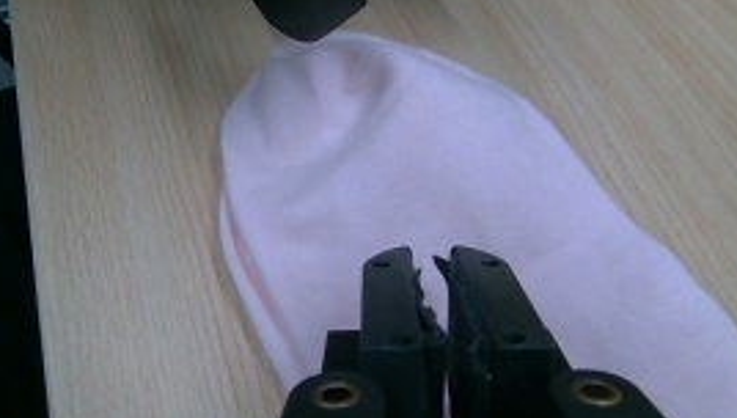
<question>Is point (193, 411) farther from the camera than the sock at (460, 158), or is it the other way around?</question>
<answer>The sock at (460, 158).</answer>
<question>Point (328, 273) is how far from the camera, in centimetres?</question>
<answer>Around 12.9 cm.</answer>
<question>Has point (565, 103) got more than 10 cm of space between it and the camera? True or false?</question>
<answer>True.</answer>
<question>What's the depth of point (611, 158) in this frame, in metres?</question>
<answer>Around 0.155 m.</answer>
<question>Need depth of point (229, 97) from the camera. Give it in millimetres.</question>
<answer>Around 168 mm.</answer>
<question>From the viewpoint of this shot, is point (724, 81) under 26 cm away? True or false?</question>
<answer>True.</answer>
